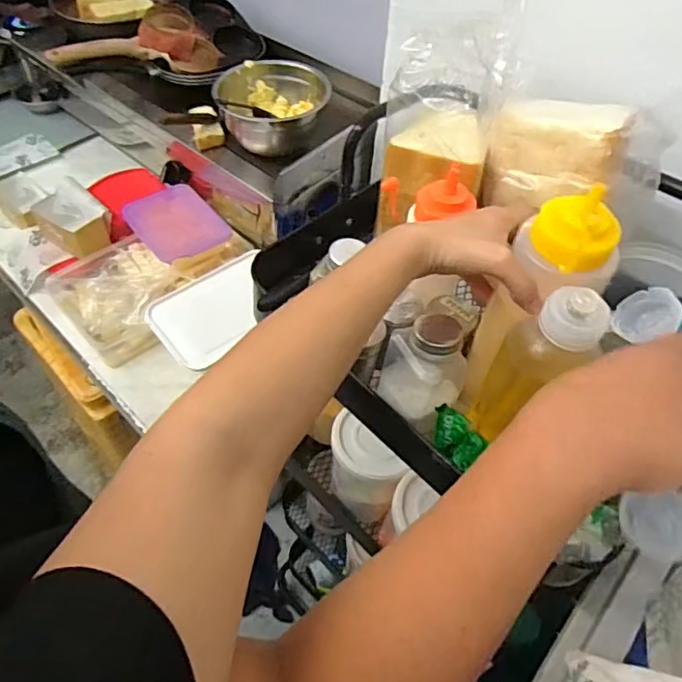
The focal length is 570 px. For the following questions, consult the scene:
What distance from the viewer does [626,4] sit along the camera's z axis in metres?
0.627

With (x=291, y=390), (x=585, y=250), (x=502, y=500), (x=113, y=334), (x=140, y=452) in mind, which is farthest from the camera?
(x=113, y=334)

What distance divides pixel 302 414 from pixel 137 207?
66.7cm

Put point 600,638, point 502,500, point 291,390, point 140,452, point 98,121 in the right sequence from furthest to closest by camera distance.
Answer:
point 98,121 > point 600,638 > point 291,390 > point 502,500 > point 140,452

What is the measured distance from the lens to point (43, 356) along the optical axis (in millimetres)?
1151

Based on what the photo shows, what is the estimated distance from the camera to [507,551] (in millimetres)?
289

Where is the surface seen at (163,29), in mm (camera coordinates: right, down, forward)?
(-309, -543, 944)

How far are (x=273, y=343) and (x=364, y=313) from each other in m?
0.069

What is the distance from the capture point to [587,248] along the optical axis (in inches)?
15.93

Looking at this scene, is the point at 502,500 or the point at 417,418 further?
the point at 417,418

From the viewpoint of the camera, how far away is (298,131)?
83.3 centimetres

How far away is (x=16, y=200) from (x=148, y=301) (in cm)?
37.5

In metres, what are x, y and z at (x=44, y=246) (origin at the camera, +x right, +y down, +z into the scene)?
(-0.477, -0.152, 0.889)

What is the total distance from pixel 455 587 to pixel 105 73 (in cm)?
98.5

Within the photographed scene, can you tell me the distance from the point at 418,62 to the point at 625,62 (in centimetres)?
32.1

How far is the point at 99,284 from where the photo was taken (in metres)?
0.818

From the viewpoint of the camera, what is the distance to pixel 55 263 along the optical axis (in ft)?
2.844

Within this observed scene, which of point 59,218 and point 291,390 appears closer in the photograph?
point 291,390

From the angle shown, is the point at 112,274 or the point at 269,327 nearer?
the point at 269,327

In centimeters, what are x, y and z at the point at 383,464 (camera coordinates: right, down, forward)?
(4.6, 13.6, 66.1)

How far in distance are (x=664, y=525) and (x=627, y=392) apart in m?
0.089

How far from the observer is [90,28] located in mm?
1025

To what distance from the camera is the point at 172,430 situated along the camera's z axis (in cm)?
27.5
